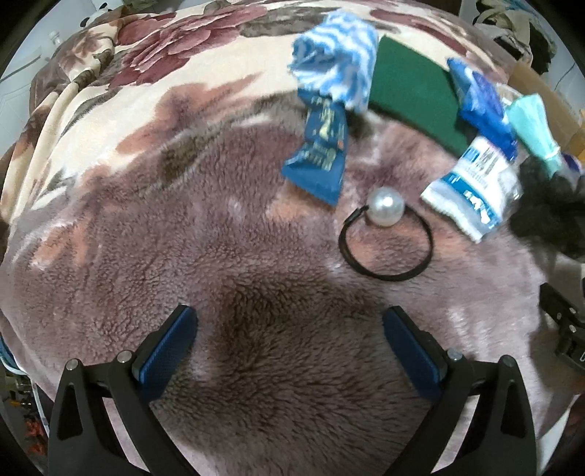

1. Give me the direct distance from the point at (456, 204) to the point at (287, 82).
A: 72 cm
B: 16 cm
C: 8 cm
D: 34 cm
B
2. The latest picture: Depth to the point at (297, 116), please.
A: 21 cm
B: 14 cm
B
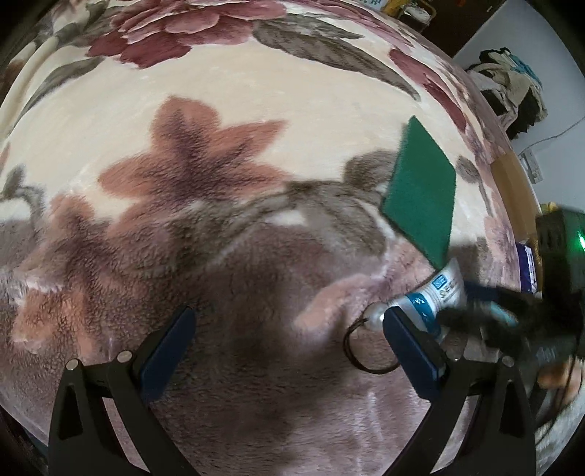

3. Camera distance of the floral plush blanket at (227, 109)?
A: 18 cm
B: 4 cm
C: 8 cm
A
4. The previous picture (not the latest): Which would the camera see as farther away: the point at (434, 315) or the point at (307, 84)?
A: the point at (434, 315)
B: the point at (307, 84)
B
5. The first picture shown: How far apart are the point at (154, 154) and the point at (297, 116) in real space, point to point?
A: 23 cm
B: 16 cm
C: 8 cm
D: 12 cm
D
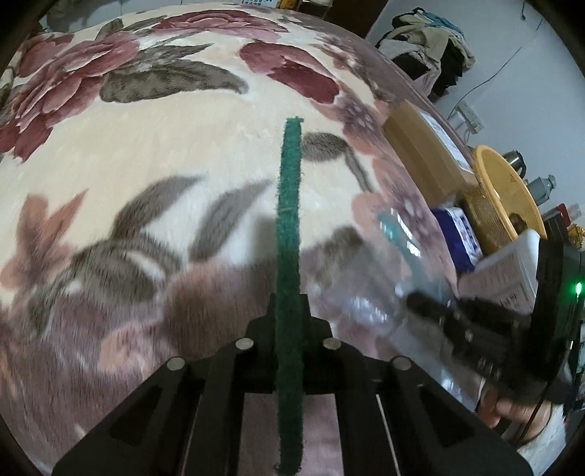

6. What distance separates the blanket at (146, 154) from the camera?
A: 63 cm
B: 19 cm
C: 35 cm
B
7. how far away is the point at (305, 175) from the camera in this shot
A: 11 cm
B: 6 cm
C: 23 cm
C
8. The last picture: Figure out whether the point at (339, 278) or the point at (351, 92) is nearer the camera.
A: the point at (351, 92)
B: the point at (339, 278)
B
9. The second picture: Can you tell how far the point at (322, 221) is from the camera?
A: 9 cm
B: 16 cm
B
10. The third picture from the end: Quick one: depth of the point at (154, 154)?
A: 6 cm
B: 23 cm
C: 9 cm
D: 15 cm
D
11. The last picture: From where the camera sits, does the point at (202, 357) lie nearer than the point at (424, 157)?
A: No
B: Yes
B
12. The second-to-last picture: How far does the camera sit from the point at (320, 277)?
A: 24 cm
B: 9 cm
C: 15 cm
C
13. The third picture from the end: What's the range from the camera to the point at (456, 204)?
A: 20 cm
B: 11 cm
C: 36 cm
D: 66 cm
B
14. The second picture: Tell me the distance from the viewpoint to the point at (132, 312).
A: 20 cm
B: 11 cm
B
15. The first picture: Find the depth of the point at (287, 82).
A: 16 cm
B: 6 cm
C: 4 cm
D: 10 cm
A
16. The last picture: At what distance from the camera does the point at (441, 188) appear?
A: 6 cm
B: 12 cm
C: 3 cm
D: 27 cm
D
